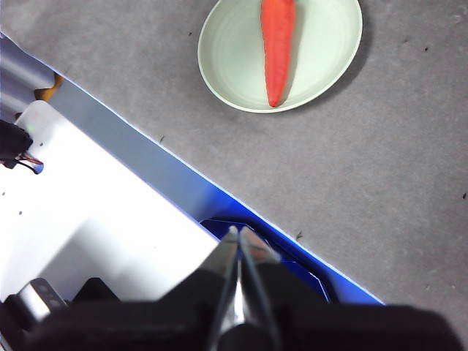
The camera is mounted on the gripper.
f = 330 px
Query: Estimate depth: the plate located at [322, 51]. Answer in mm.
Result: Roughly 392 mm.
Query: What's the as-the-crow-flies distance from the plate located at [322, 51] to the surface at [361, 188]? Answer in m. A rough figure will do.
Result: Roughly 0.17 m.
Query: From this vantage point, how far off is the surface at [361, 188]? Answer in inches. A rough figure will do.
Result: Roughly 14 in.
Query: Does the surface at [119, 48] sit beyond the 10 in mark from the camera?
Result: Yes.
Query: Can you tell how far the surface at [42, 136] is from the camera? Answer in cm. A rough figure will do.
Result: Roughly 49 cm.
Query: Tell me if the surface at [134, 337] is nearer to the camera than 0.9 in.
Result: No.
